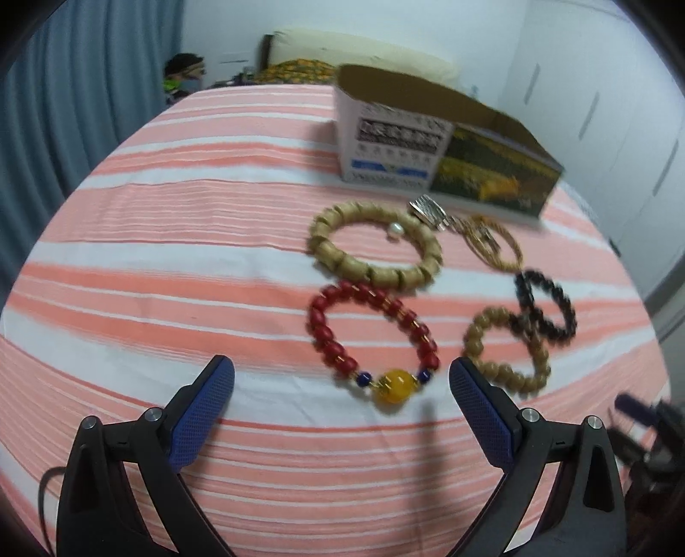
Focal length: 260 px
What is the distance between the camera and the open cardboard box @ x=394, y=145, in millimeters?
Around 185 millimeters.

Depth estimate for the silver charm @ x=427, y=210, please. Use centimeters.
Around 18.8 centimeters.

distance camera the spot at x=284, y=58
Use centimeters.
Around 133.9 centimeters.

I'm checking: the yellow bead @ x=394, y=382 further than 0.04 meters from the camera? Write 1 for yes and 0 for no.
1

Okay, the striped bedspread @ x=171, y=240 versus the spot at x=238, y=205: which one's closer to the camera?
The striped bedspread @ x=171, y=240.

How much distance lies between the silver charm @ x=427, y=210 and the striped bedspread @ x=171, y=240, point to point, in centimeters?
Around 18.2 centimeters.

